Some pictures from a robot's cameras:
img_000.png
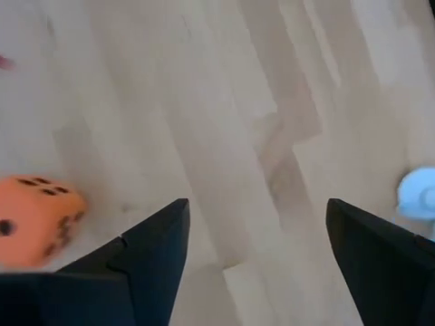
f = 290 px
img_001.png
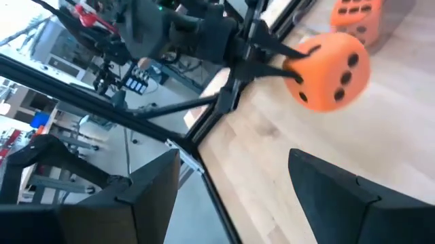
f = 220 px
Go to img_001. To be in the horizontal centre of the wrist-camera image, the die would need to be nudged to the left.
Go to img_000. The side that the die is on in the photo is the left.
